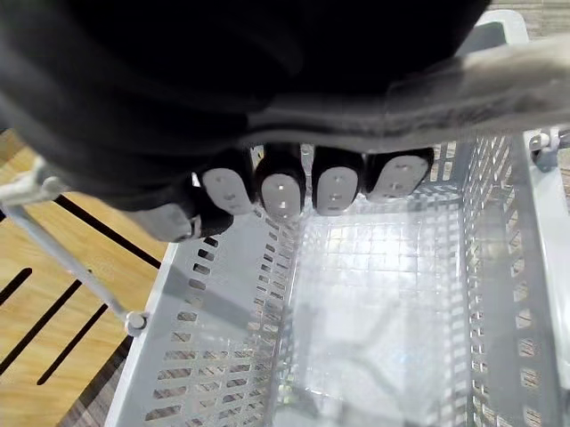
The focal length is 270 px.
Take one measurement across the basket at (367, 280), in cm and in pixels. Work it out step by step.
Actual span ~ 23.7 cm
Endpoints: (157, 280), (559, 280)
Span in the image = 559 - 157 = 402 px
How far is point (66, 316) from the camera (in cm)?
63.5
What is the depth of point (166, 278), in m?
0.213
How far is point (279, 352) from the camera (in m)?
0.346
